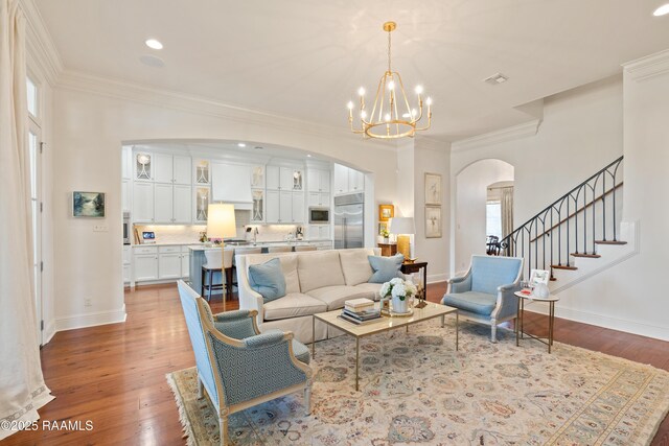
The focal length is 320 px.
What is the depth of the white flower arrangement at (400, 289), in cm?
311.5
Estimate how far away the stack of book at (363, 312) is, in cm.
296.8
